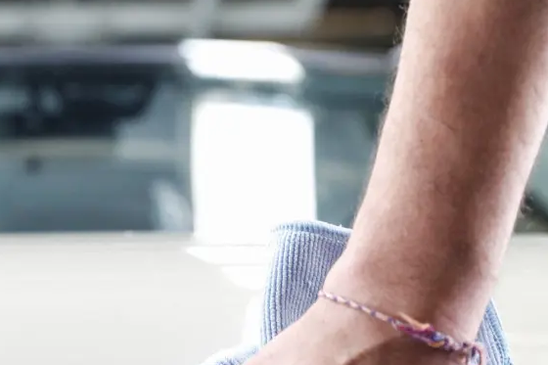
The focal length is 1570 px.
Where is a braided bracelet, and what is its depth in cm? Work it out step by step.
Position in the image: (418, 332)
Edges: (319, 291), (482, 358)
Size in the image = sqrt((482 - 319)**2 + (358 - 291)**2) = 176 px
Actual size ~ 6.5 cm
Depth = focal length * actual size / size in the image = 1570 * 6.5 / 176 = 58.0 cm
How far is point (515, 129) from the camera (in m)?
0.58
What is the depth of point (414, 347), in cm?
58.0
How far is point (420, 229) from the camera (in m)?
0.58
